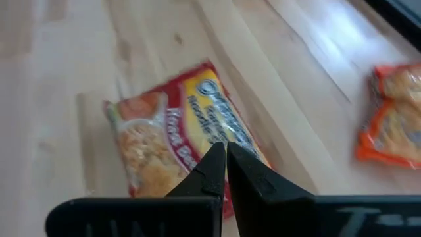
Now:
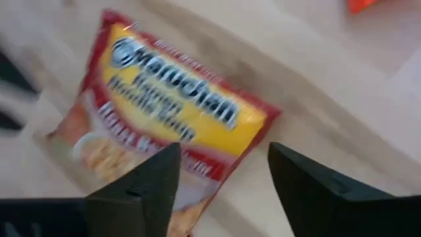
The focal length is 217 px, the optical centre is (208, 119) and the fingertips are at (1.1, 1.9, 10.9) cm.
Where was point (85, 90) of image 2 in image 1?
[159, 92]
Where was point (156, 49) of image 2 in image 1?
[227, 99]
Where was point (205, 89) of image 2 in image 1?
[249, 144]
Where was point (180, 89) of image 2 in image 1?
[234, 132]
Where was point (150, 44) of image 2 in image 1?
[224, 93]
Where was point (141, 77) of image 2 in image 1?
[212, 108]
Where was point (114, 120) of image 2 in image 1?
[173, 122]
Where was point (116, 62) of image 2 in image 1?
[198, 89]
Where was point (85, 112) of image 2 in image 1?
[154, 104]
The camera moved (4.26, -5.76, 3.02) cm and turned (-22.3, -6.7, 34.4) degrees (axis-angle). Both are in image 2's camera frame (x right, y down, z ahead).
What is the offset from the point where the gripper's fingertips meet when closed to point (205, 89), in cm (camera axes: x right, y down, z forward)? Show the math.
Same point in image 1: (249, 144)
Lens distortion: small
Corrected for the turn = (249, 144) rotated by (22.3, 6.7, -34.4) degrees = (259, 24)
Shift in y = 24 − 89 = -65 px
Pixels from centre = 24 − 119 = -95 px
Depth = (focal length × move down − pixels from centre × move ahead) / shift = (217 × (-5.76) − (-95) × 3.02) / (-65) = (-1249.92 − (-286.9)) / (-65) = -963.02 / (-65) = 14.8 cm
Right of the camera = (x − centre x) × depth / focal length = (205 − 208) × 14.8 / 217 = -0.2 cm
Down from the camera = (y − centre y) × depth / focal length = (89 − 119) × 14.8 / 217 = -2.0 cm
Offset = (right, down, depth) − fingertips = (-0.2, -2.0, 14.8) − (1.1, 1.9, 10.9) = (-1.3, -3.9, 3.9) cm
Between the fingers? no
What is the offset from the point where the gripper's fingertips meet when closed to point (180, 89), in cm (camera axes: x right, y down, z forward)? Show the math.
Same point in image 1: (234, 132)
Lens distortion: small
Corrected for the turn = (234, 132) rotated by (22.3, 6.7, -34.4) degrees = (238, 22)
Shift in y = 22 − 89 = -67 px
Pixels from centre = 22 − 119 = -97 px
Depth = (focal length × move down − pixels from centre × move ahead) / shift = (217 × (-5.76) − (-97) × 3.02) / (-67) = (-1249.92 − (-292.94)) / (-67) = -956.98 / (-67) = 14.3 cm
Right of the camera = (x − centre x) × depth / focal length = (180 − 208) × 14.3 / 217 = -1.8 cm
Down from the camera = (y − centre y) × depth / focal length = (89 − 119) × 14.3 / 217 = -2.0 cm
Offset = (right, down, depth) − fingertips = (-1.8, -2.0, 14.3) − (1.1, 1.9, 10.9) = (-2.9, -3.9, 3.4) cm
Between the fingers? no
